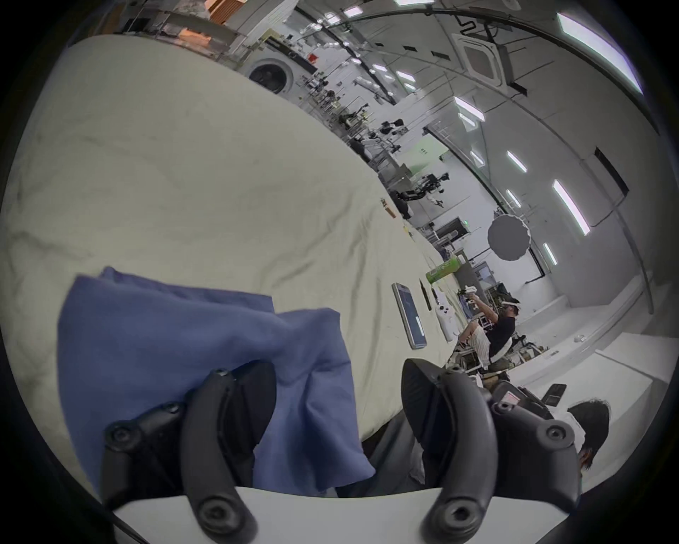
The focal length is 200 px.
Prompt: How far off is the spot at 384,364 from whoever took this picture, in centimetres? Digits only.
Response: 28.3

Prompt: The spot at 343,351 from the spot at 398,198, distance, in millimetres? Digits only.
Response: 4456

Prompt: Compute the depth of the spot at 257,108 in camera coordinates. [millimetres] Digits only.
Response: 410

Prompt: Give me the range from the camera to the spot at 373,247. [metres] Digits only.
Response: 0.478

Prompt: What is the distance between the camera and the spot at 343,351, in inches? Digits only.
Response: 8.8

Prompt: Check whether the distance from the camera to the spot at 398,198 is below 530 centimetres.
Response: yes

